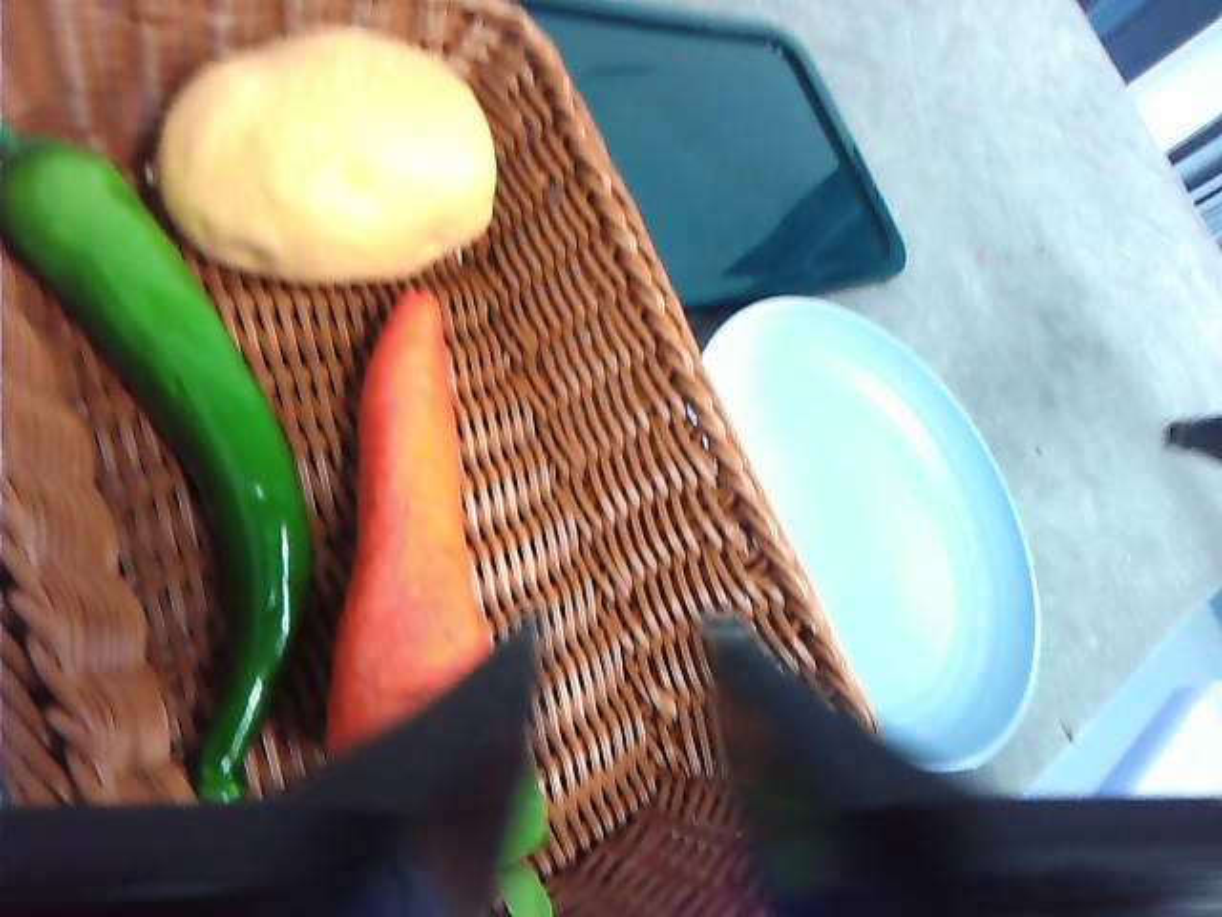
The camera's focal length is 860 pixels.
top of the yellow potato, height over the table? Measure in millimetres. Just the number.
75
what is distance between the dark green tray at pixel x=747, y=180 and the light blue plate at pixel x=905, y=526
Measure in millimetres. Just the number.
190
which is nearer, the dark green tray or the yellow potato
yellow potato
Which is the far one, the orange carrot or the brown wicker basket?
brown wicker basket
